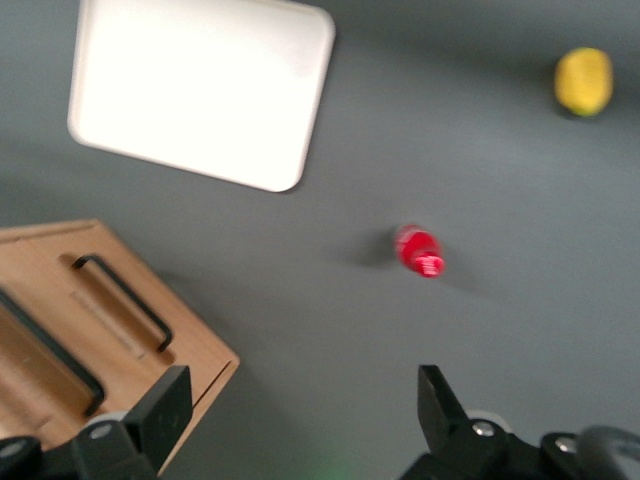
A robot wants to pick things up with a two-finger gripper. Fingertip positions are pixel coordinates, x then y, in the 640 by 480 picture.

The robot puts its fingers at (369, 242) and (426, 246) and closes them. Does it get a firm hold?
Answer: No

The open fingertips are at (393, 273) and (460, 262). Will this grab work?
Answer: Yes

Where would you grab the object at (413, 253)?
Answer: [[396, 256], [453, 259]]

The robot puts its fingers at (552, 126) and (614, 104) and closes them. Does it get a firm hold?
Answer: No

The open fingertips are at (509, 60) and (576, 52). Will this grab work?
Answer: No

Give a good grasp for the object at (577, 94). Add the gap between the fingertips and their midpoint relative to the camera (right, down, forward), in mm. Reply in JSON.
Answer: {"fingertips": [[566, 54], [577, 120]], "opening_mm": 90, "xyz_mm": [342, -212, 528]}

